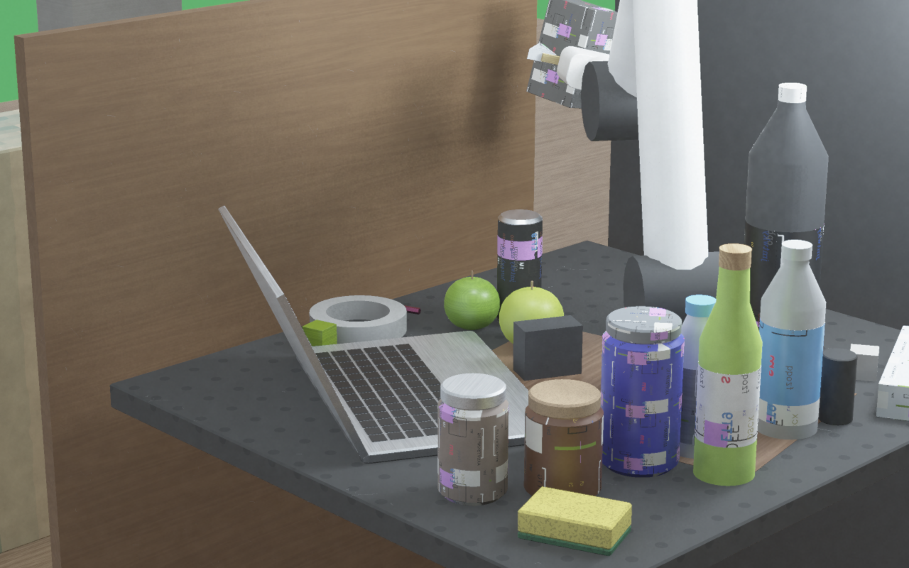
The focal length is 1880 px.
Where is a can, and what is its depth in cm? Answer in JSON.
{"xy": [518, 251], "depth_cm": 220.7}
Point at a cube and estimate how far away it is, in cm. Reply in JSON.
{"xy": [866, 361], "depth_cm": 207.2}
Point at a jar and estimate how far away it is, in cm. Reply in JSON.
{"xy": [472, 439], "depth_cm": 174.2}
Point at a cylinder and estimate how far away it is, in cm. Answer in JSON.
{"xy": [837, 386], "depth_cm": 194.2}
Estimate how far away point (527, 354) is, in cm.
206.6
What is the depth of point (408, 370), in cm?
206.8
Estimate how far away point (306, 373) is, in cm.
208.8
